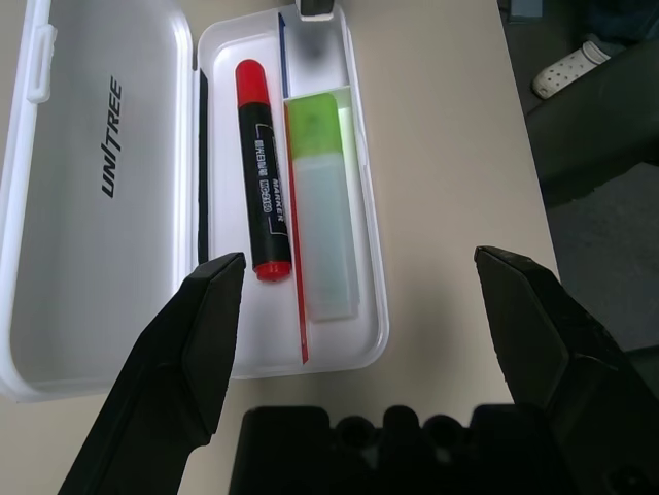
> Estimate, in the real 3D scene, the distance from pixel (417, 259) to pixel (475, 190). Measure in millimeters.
43
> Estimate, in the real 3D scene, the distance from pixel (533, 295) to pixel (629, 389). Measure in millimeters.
25
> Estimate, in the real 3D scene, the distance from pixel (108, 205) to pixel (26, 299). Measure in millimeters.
52
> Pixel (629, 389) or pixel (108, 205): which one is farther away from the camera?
pixel (108, 205)
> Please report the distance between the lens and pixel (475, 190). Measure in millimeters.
192
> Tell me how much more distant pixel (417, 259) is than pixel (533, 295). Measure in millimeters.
103
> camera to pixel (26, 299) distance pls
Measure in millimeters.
111
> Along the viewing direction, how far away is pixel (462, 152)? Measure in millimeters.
198
